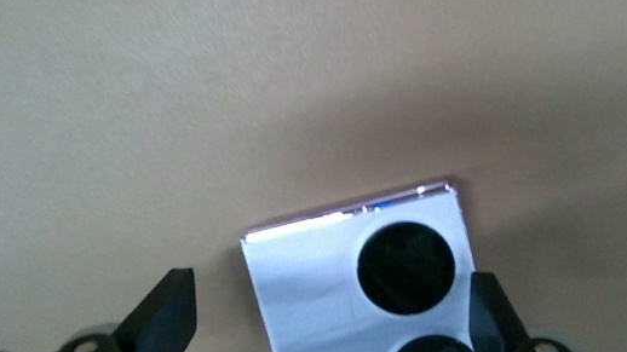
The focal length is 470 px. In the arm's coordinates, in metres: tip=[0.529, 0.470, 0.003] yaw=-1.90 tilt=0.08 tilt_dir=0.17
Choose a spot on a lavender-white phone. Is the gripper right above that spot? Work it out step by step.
Lavender-white phone: at (361, 288)
Spot straight below the gripper: (336, 283)
Gap right in the image ≈ 0.009 m
Gap up in the image ≈ 0.000 m
Image right, in the arm's axes = (cos(yaw), sin(yaw)) = (cos(-1.90), sin(-1.90)) = (-0.323, -0.946)
Image up, in the arm's axes = (-sin(yaw), cos(yaw)) = (0.946, -0.323)
Move = gap right × image right + gap up × image up = 0.009 × (-0.323, -0.946) + 0.000 × (0.946, -0.323) = (-0.003, -0.009) m
Target = tip + move = (0.529, 0.470) + (-0.003, -0.009) = (0.526, 0.461) m
Distance to move = √((-0.003)² + (-0.009)²) = 0.009 m
Lined up (within 0.02 m)? 0.009 < 0.02, so yes
